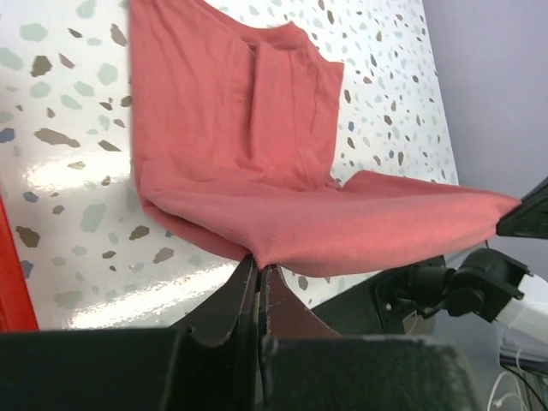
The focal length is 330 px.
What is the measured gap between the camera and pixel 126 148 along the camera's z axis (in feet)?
0.998

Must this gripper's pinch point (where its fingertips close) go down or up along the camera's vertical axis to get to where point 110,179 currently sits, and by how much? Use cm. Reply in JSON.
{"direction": "up", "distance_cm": 5.0}

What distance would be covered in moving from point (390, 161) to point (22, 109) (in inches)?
18.76

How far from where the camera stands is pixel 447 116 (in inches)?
27.99

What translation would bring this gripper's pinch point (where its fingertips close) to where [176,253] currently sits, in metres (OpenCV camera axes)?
(-0.091, 0.020, 0.175)

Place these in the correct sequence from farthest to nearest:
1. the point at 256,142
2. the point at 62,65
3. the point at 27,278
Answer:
the point at 256,142 > the point at 62,65 > the point at 27,278

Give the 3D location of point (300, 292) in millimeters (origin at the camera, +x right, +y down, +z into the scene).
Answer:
(25, 103, 408)

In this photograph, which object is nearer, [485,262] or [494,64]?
[485,262]

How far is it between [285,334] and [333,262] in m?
0.125

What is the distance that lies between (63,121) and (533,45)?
72.6cm

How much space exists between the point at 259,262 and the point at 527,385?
2.994 feet

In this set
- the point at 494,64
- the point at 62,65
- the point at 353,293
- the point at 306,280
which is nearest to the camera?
the point at 62,65

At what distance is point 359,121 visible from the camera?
0.508 m

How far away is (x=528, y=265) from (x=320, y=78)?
57.1 cm

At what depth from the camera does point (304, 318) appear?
8.0cm

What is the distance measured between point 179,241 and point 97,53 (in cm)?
18.5

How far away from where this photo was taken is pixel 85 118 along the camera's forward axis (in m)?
0.286

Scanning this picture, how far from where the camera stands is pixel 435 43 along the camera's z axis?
69.7 cm

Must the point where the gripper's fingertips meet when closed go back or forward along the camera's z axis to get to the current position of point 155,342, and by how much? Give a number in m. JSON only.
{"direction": "back", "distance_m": 0.115}

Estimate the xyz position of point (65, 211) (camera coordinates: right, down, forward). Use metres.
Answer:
(-0.175, 0.002, 0.271)

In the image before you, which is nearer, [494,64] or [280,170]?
[280,170]

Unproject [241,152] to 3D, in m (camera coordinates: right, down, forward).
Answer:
(-0.042, -0.060, 0.362)

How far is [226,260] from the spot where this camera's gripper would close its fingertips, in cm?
21.4

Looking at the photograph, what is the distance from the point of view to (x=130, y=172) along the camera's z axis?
304mm

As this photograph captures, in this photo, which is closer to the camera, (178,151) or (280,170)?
(178,151)

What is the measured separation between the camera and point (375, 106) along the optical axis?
0.535m

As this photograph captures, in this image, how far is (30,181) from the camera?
0.850 feet
